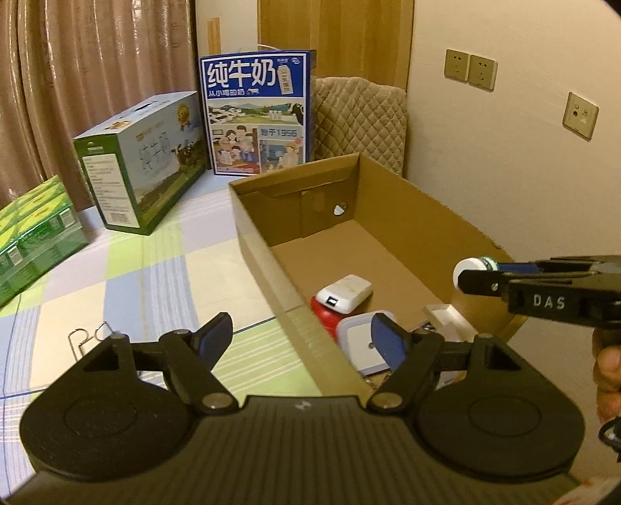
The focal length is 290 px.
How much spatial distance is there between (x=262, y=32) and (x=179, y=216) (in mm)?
454

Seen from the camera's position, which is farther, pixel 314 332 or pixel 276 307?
pixel 276 307

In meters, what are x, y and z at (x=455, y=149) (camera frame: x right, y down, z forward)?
(0.462, -0.293, 0.752)

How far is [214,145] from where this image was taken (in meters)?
0.605

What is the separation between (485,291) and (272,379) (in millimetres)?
235

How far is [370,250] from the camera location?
0.455 meters

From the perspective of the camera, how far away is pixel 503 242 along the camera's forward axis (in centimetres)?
69.7

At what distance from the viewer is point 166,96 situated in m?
0.536

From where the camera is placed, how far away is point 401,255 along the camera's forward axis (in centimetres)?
42.9

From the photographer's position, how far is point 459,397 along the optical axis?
0.056m

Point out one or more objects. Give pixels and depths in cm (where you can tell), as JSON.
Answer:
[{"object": "white case", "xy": [344, 292], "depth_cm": 30.8}, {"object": "clear tub", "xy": [359, 344]}]

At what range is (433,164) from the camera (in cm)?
84.9

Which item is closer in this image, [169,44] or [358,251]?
[358,251]

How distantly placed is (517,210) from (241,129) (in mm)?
733

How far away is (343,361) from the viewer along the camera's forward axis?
0.177 metres

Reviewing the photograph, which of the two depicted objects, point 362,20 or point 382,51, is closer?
point 362,20

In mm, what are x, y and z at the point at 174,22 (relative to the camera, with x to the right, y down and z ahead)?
(-605, -1057, 958)

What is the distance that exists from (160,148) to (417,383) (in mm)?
553
